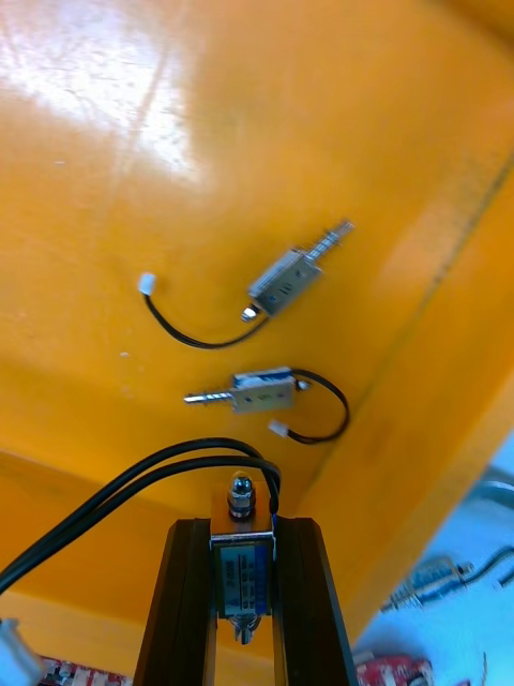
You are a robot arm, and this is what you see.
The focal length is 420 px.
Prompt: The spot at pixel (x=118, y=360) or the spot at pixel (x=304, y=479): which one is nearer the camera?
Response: the spot at pixel (x=118, y=360)

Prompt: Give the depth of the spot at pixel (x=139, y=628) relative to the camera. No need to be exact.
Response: 171 mm

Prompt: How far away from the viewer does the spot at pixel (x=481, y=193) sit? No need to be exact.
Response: 190 mm

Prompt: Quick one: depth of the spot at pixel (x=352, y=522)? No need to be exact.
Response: 192 mm

